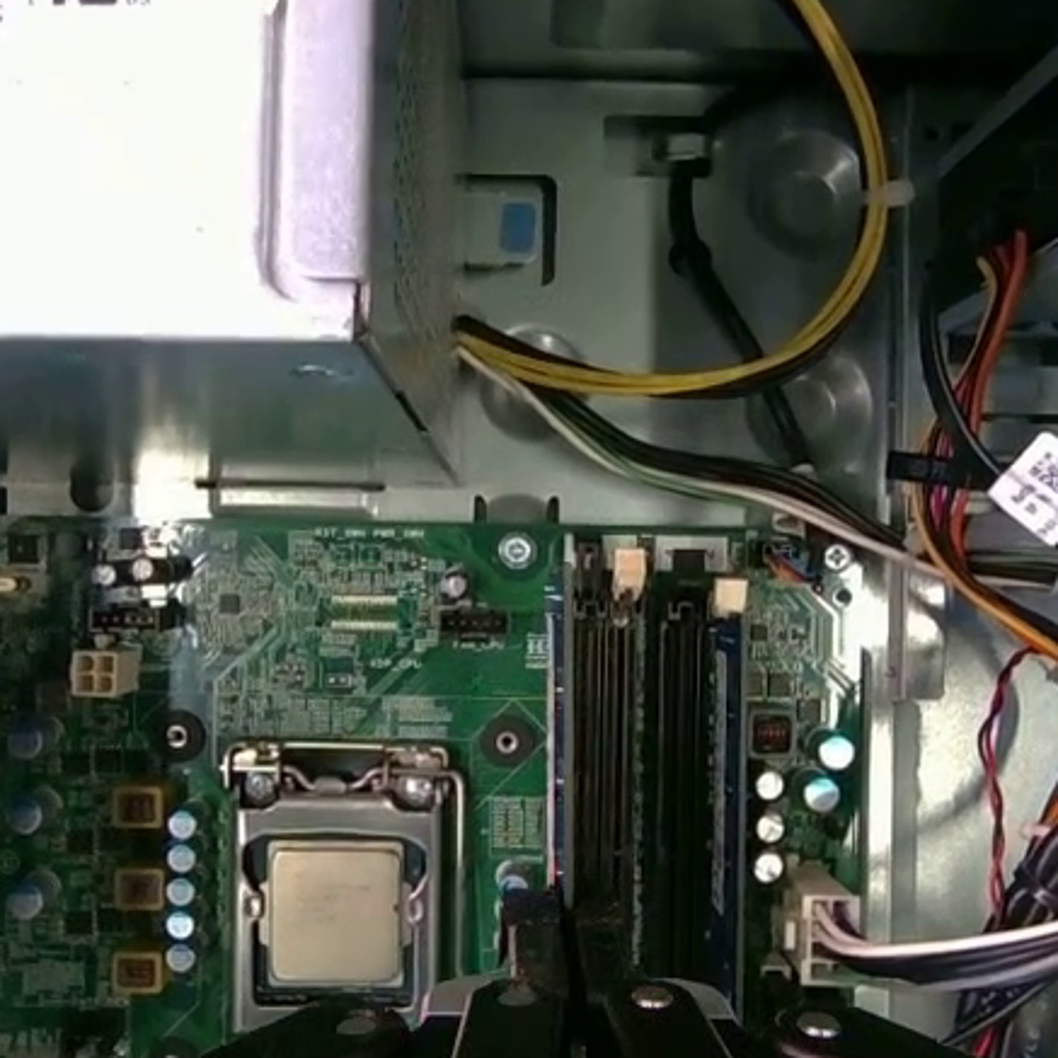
The distance from the camera to the square processor socket at [335, 930] is 8.3 inches.
The width of the square processor socket at [335, 930] is 1.2 inches.
